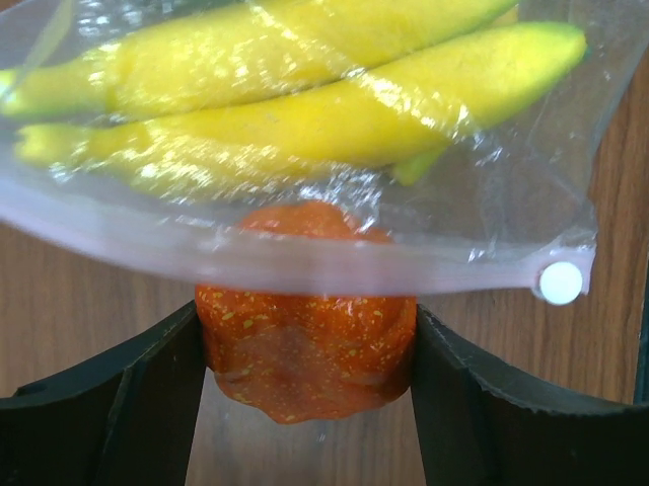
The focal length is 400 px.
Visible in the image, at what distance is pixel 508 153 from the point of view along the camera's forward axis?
17.3 cm

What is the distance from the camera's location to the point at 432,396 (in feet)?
0.352

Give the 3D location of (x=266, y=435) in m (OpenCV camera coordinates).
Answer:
(-0.031, 0.090, 0.187)

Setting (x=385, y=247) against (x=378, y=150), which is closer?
(x=385, y=247)

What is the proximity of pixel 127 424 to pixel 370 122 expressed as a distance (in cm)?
11.4

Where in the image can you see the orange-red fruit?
[304,375]

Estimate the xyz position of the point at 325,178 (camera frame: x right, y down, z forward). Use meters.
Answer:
(-0.002, -0.024, 0.143)

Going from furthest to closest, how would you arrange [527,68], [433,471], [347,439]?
1. [347,439]
2. [527,68]
3. [433,471]

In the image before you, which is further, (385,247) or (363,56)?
(363,56)

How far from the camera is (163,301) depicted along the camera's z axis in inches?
7.08

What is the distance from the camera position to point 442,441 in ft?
0.322

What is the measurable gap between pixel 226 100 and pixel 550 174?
0.145 metres

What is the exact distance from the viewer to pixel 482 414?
0.074m

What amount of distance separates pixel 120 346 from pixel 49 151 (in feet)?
0.249

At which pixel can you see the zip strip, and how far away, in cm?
[304, 265], 11.2 cm

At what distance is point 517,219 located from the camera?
0.178m

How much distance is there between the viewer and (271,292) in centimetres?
11.1

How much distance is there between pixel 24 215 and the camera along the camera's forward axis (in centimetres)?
16.8

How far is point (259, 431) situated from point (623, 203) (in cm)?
20.5
